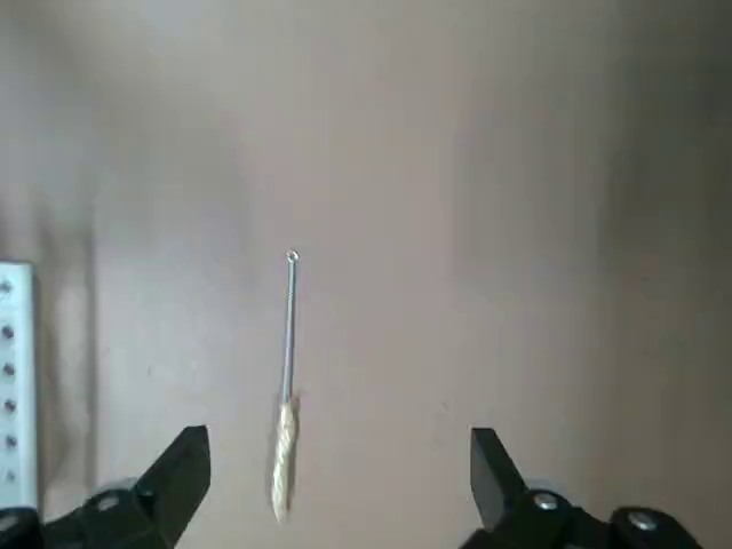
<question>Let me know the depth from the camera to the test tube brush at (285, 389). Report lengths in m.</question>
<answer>0.322 metres</answer>
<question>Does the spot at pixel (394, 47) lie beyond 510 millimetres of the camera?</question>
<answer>no</answer>
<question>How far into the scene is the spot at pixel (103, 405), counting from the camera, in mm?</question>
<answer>330 millimetres</answer>
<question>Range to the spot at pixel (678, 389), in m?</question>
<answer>0.311 metres</answer>
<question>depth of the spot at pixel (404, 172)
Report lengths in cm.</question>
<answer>29.6 centimetres</answer>
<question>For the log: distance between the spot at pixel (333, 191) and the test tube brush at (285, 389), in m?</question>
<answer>0.146 metres</answer>
